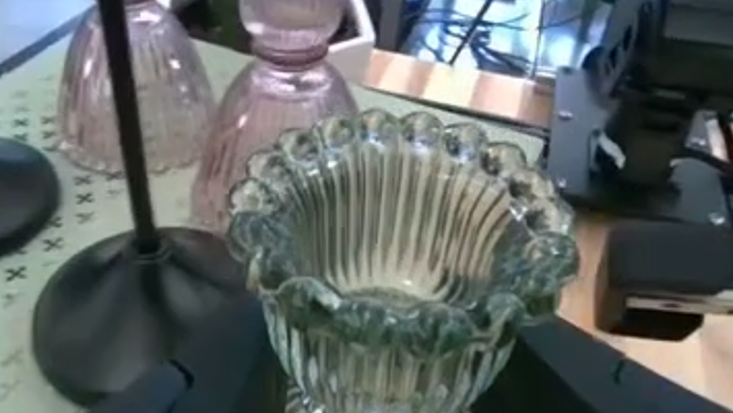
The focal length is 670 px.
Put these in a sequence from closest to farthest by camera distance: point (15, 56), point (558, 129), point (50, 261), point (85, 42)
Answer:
point (50, 261) < point (85, 42) < point (558, 129) < point (15, 56)

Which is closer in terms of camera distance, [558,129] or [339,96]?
[339,96]

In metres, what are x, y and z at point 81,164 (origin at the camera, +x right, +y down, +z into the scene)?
(-0.110, -0.016, 0.250)

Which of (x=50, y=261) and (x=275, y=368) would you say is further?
(x=50, y=261)

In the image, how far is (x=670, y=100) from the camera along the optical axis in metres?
0.457

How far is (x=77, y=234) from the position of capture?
22.5cm

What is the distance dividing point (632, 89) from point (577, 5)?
90.22 inches

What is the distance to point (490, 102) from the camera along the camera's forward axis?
63.6 cm

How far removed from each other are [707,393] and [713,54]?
201 millimetres

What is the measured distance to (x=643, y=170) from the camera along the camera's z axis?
498 millimetres

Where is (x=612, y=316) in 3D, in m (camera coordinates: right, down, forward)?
(0.089, 0.040, 0.252)

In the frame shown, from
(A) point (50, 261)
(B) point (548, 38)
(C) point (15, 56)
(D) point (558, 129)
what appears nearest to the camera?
(A) point (50, 261)

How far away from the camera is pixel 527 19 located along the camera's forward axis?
105.36 inches

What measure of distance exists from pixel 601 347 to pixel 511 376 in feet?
0.037

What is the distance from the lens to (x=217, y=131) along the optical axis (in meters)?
0.225

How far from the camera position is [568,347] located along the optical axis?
0.080 meters

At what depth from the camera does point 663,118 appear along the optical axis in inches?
18.51

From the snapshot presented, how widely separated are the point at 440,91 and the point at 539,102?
0.093 metres

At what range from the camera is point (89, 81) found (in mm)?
236

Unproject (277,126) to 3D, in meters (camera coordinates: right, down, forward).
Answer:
(-0.028, -0.025, 0.210)

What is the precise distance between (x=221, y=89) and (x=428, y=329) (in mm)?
247

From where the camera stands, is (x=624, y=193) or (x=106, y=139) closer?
(x=106, y=139)

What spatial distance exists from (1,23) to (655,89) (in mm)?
2559
